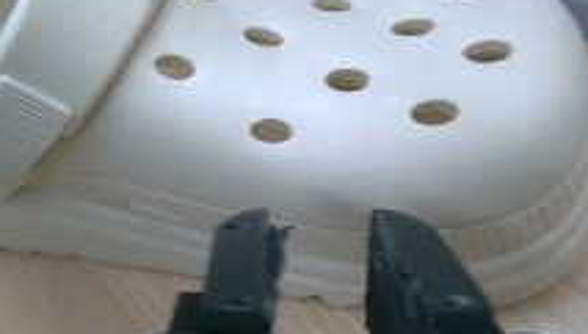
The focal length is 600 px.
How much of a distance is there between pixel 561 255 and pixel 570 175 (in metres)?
0.031

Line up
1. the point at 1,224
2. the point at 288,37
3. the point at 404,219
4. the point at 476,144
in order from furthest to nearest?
the point at 1,224, the point at 288,37, the point at 476,144, the point at 404,219

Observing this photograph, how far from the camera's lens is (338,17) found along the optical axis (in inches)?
6.01

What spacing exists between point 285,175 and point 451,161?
36 mm

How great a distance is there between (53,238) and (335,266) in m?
0.098

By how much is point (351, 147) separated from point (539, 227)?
0.049m

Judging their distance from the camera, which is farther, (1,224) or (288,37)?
(1,224)

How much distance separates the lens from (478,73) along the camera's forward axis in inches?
5.31

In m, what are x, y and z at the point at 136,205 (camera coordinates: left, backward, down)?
(0.043, -0.162, 0.011)

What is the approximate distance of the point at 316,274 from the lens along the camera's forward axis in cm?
16.4

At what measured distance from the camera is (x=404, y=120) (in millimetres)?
133

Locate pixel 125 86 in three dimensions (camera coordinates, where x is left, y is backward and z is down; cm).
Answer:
(3.9, -14.1, -1.8)

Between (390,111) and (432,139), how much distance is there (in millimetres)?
11

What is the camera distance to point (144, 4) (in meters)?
0.140

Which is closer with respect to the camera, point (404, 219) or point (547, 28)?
point (404, 219)

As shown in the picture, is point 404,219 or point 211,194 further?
point 211,194

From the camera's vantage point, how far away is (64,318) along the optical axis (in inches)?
7.82

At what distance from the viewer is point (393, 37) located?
0.146 metres

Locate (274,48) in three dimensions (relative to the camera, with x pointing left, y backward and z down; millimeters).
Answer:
(5, -147, -28)

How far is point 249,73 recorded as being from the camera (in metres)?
0.142

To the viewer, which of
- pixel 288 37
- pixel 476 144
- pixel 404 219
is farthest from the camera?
pixel 288 37

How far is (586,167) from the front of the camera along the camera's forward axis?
0.464 feet
